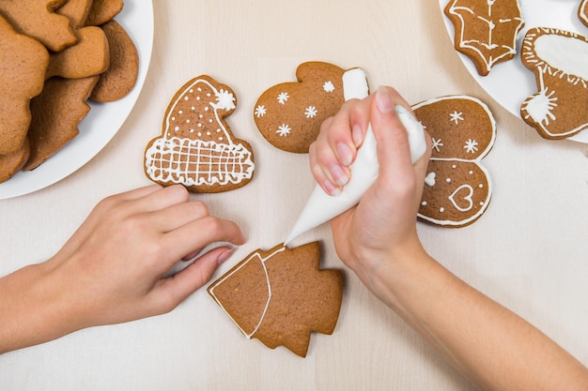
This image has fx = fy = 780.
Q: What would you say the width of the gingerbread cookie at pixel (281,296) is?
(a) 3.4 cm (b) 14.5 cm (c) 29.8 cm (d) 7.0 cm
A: d
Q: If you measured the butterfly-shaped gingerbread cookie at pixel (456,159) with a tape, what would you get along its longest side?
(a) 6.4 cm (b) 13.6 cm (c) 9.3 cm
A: c
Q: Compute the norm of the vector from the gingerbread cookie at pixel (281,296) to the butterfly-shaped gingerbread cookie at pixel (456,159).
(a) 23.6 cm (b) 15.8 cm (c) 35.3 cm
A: b
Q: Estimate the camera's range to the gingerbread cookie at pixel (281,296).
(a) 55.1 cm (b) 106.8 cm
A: a
